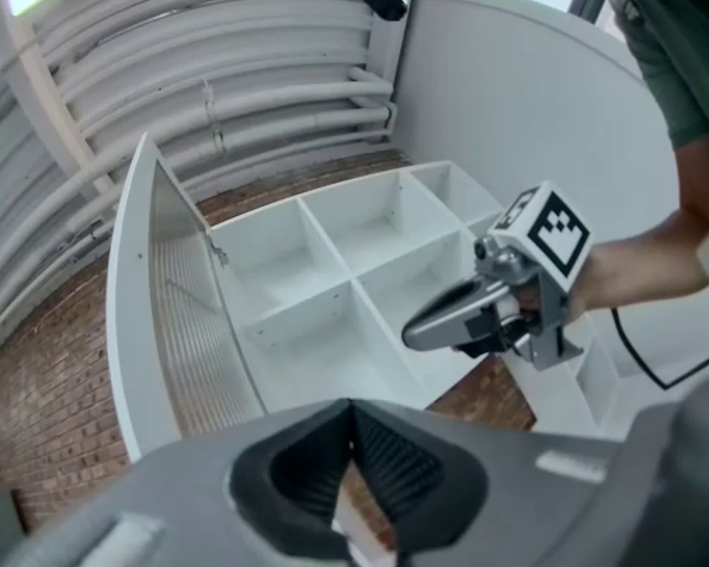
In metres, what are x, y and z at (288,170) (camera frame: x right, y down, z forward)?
(-0.405, -0.722, 1.220)

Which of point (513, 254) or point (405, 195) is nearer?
point (513, 254)

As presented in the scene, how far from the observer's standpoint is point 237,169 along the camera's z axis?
1.037 meters

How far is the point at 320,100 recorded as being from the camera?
40.58 inches

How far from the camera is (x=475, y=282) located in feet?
0.699

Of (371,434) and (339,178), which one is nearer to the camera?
(371,434)

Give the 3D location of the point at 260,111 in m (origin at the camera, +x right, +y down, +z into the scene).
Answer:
(-0.480, -0.933, 0.902)

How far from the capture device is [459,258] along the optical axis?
74.0 cm

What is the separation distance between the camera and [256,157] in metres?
1.038

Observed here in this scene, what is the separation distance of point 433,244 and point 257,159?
1.060 m

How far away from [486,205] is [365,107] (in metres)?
0.977

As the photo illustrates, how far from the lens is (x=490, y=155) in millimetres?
982

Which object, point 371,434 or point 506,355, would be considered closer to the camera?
point 371,434

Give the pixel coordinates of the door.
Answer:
(187, 317)

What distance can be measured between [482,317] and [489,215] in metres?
0.819

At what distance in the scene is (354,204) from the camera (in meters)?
0.799

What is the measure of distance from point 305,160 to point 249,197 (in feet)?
1.505

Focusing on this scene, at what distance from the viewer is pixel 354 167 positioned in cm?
128.9
